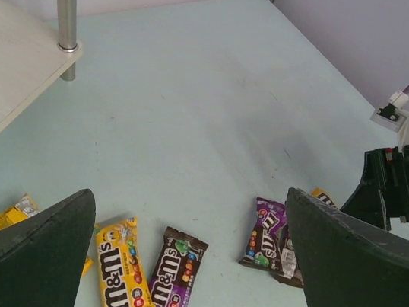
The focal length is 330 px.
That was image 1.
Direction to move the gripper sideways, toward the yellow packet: left.
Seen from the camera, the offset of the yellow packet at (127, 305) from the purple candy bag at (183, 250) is 0.06 meters to the left, 0.05 meters down and 0.06 meters back.
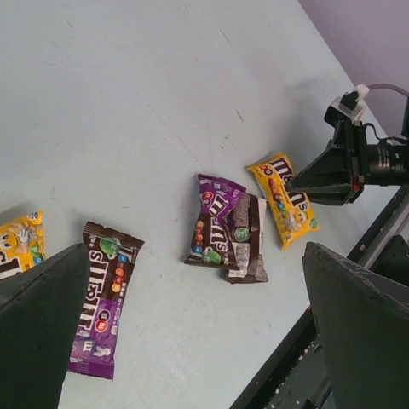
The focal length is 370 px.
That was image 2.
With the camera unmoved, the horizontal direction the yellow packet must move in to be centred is left.
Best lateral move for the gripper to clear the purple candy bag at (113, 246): right.
